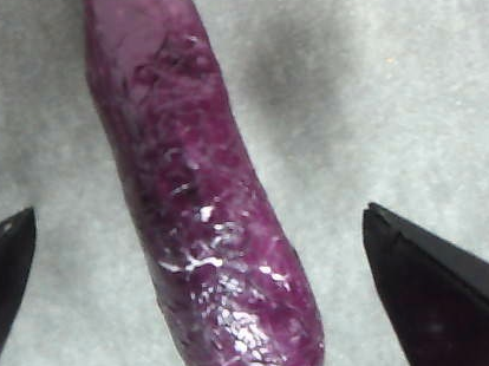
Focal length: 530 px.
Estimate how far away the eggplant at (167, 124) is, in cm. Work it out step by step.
True size ≈ 3.2 cm
Opposite edges: (111, 148), (228, 100)
Size in the image = √((228 - 111)² + (148 - 100)²) = 126 px
Depth = focal length · true size / size in the image = 530 · 3.2 / 126 = 13.5 cm
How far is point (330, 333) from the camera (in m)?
0.179
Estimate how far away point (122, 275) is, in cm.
16.5
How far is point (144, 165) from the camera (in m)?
0.128
